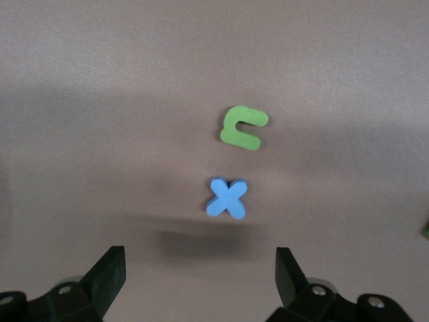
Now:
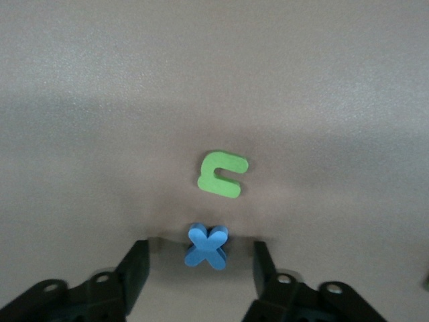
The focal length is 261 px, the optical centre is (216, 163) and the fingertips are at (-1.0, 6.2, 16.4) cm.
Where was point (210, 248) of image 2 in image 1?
[231, 198]
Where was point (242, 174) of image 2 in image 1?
[263, 127]
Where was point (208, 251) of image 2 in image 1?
[229, 201]
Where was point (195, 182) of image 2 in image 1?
[217, 136]
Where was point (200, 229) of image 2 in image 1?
[222, 181]
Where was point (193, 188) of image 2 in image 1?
[215, 142]
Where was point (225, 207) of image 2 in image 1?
[246, 159]
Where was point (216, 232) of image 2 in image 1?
[236, 183]
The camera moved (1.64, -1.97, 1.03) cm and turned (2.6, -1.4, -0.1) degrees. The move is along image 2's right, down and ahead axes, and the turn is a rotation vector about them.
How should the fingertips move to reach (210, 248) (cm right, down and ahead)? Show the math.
In image 1: (231, 198)
Lens distortion: small
With the camera's turn undone = (231, 198) rotated by (-2.6, 1.4, 0.1) degrees = (237, 210)
Shift in y = 210 − 248 = -38 px
Pixels from centre = 210 − 163 = 47 px
Depth = (focal length × move down − pixels from centre × move ahead) / shift = (261 × (-1.97) − 47 × 1.03) / (-38) = (-514.17 − 48.41) / (-38) = -562.58 / (-38) = 14.8 cm
Right of the camera = (x − centre x) × depth / focal length = (210 − 216) × 14.8 / 261 = -0.3 cm
Down from the camera = (y − centre y) × depth / focal length = (248 − 163) × 14.8 / 261 = 4.8 cm
From the fingertips = (right, down, depth) − fingertips = (-0.3, 4.8, 14.8) − (-1.0, 6.2, 16.4) = (0.7, -1.4, -1.6) cm
If I closed now, would that point be between the fingertips? maybe
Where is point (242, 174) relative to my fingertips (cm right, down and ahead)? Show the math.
In image 1: (263, 127)
Lens distortion: small
With the camera's turn undone = (263, 127) rotated by (-2.6, 1.4, 0.1) degrees = (269, 139)
Shift in y = 139 − 174 = -35 px
Pixels from centre = 139 − 163 = -24 px
Depth = (focal length × move down − pixels from centre × move ahead) / shift = (261 × (-1.97) − (-24) × 1.03) / (-35) = (-514.17 − (-24.72)) / (-35) = -489.45 / (-35) = 14.0 cm
Right of the camera = (x − centre x) × depth / focal length = (242 − 216) × 14.0 / 261 = 1.4 cm
Down from the camera = (y − centre y) × depth / focal length = (174 − 163) × 14.0 / 261 = 0.6 cm
From the fingertips = (right, down, depth) − fingertips = (1.4, 0.6, 14.0) − (-1.0, 6.2, 16.4) = (2.4, -5.6, -2.4) cm
If I closed now, would that point be between the fingertips? no
